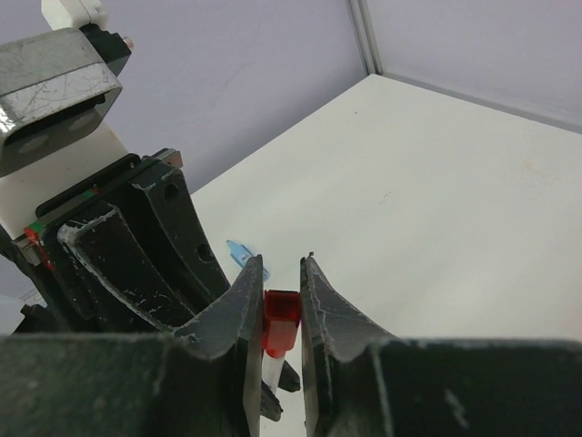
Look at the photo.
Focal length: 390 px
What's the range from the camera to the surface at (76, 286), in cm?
Somewhere near 15.5 cm.

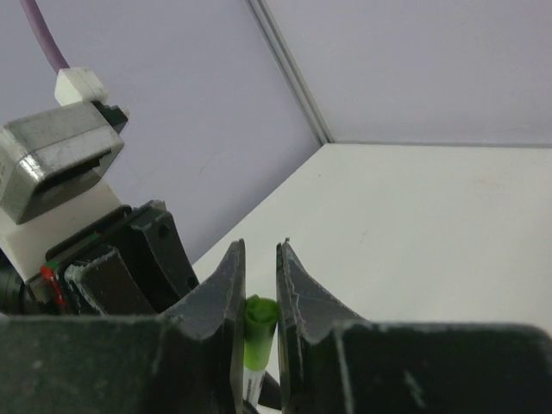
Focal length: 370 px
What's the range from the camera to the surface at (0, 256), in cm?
Somewhere near 19.9 cm.

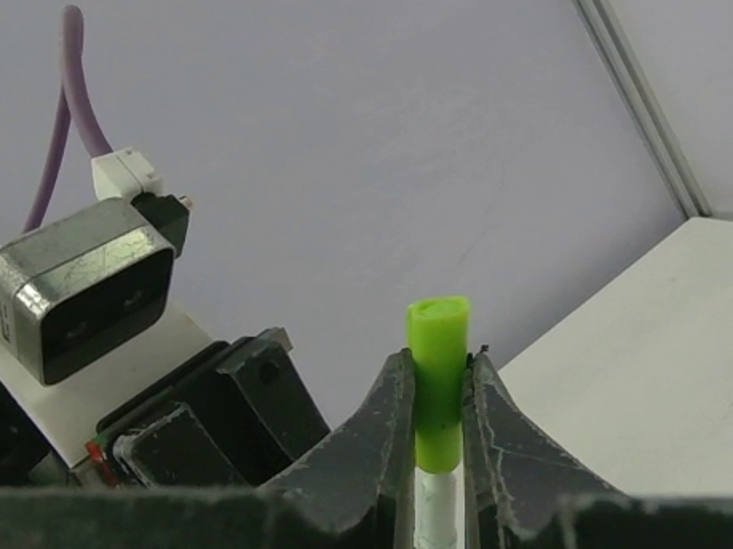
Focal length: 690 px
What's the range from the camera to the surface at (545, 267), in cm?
Somewhere near 91.7 cm.

